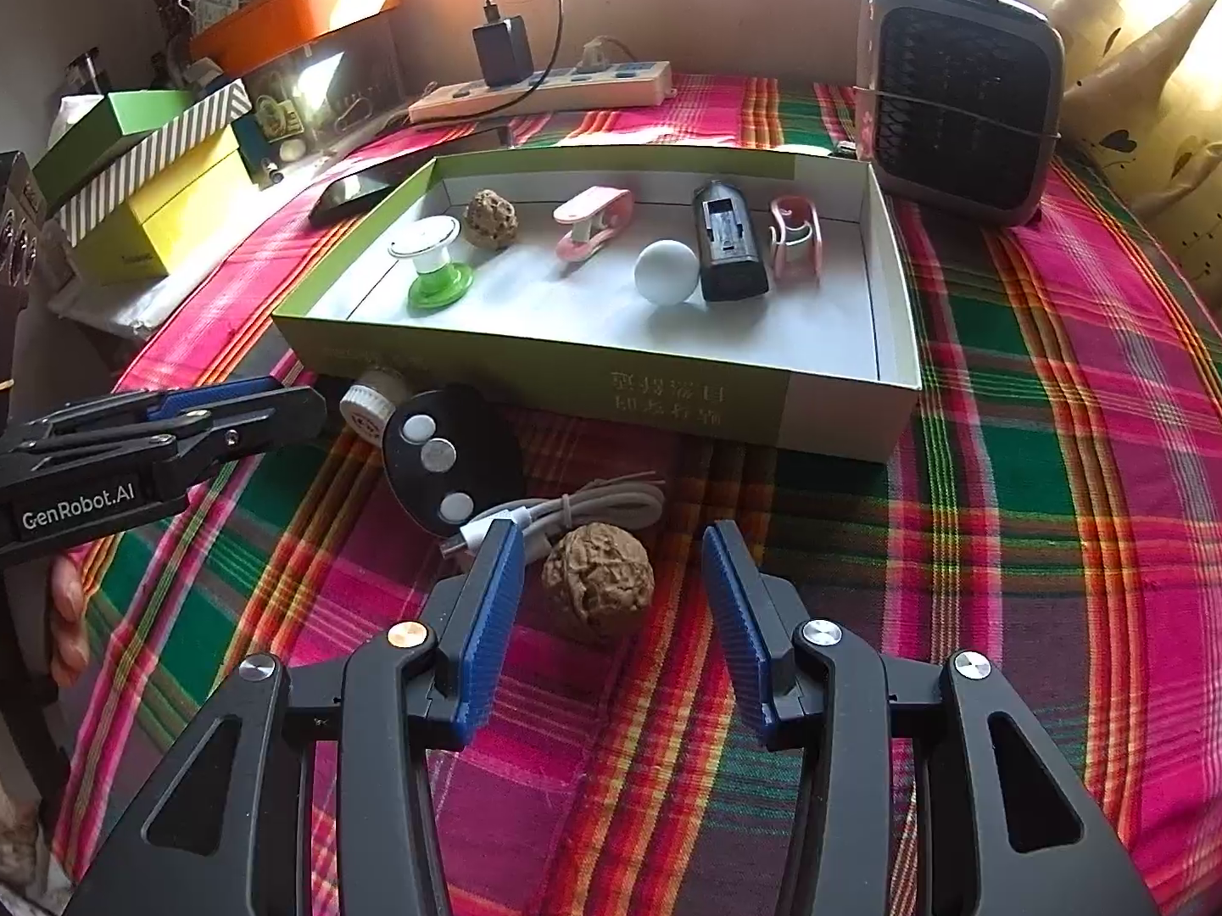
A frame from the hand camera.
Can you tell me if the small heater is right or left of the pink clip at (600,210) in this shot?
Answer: Right.
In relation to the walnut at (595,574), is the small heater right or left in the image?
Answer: Right.
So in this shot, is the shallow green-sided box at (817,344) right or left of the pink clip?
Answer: Right.
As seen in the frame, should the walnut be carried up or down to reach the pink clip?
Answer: Up.
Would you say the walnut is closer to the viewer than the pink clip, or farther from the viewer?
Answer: Closer.
